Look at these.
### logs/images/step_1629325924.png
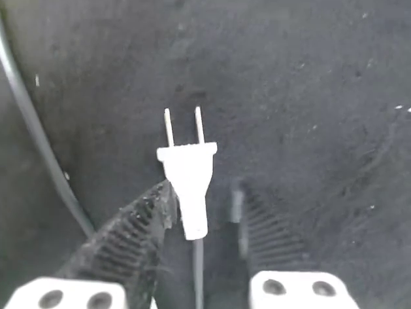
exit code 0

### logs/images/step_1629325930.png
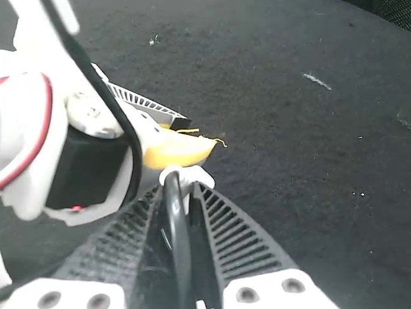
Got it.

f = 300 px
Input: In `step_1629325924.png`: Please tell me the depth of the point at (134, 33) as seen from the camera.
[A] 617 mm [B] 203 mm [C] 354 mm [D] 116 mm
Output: D
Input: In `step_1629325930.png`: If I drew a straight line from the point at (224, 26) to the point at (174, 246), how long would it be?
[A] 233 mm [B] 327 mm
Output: B
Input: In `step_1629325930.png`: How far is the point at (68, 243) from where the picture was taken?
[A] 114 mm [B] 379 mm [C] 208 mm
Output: C
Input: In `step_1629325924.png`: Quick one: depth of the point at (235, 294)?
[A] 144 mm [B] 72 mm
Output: A
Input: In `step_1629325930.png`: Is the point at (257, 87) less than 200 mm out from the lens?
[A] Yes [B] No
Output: B
